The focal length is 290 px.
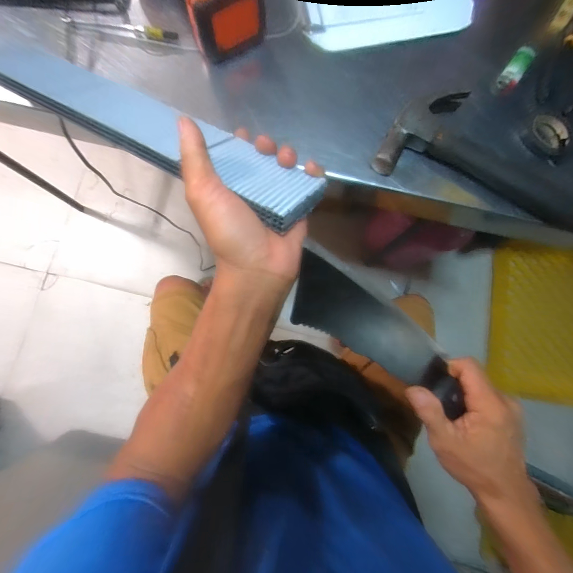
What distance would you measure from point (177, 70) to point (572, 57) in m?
0.49

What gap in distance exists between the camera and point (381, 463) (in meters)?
0.39

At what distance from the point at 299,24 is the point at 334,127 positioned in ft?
0.45

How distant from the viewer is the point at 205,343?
23.1 centimetres

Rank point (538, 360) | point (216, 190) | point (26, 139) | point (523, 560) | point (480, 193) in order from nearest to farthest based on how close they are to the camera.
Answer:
point (216, 190)
point (523, 560)
point (480, 193)
point (26, 139)
point (538, 360)

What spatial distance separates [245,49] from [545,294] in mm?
1228

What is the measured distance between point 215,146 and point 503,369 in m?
1.21

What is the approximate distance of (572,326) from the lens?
1036 millimetres

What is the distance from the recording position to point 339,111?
357 mm

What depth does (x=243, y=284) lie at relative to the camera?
20.7 centimetres

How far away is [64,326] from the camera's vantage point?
1.03 meters

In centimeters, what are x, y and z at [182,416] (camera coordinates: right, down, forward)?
(-8.7, 10.9, 24.6)

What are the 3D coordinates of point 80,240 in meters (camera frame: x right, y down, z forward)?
(-0.724, -0.163, 1.031)

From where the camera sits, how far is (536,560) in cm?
24.2

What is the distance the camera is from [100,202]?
1.05m

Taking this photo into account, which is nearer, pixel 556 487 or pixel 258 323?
pixel 258 323

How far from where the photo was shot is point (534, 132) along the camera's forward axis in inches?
13.93

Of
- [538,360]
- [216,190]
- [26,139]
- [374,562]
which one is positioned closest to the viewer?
[216,190]

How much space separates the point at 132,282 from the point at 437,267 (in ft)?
3.79

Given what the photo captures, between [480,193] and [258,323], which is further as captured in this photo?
[480,193]

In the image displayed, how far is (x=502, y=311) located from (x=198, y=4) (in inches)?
47.60

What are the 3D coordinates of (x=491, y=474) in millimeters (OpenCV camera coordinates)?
(173, 159, 248)

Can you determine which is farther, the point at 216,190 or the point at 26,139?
the point at 26,139
